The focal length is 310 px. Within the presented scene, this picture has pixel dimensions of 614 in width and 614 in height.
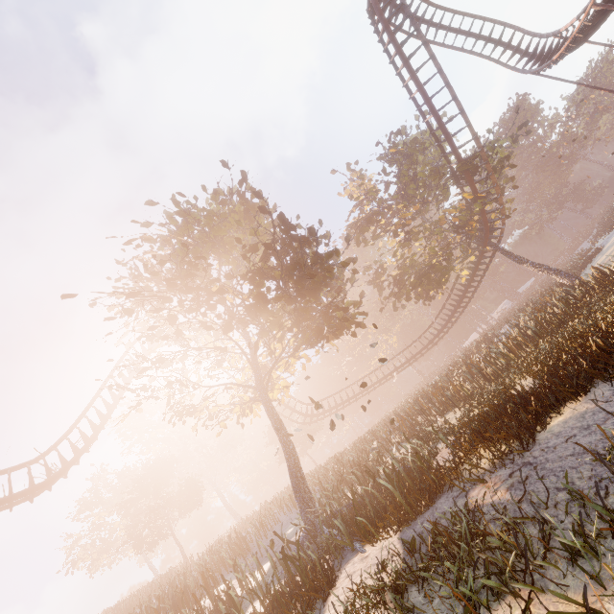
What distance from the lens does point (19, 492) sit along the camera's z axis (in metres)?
15.7

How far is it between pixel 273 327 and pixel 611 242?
34.7 m

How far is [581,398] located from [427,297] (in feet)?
72.1

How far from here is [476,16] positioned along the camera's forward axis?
24.5m

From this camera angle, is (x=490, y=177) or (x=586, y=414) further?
(x=490, y=177)

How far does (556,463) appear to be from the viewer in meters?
4.21

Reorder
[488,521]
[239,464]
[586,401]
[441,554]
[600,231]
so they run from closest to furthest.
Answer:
[441,554], [488,521], [586,401], [600,231], [239,464]

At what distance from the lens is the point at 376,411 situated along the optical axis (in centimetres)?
7925

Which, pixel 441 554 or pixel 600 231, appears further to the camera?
pixel 600 231

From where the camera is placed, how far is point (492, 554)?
137 inches

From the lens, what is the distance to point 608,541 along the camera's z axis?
102 inches

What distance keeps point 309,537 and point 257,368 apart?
611 cm

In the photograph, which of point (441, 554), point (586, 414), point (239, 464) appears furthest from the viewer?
point (239, 464)

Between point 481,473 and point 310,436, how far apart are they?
321 inches

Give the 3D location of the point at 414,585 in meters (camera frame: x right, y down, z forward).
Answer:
(1.33, 3.44, 3.79)

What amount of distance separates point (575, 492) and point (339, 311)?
33.9 feet

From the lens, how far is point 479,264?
27.1 metres

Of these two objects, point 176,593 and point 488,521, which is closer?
point 488,521

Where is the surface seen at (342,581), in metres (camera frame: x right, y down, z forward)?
(0.69, 5.31, 5.93)

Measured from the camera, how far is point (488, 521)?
420cm

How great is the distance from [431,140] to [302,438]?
3835 cm

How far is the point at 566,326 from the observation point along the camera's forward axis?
12500 millimetres

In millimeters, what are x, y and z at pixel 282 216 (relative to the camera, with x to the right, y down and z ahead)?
(-821, -3041, 10297)
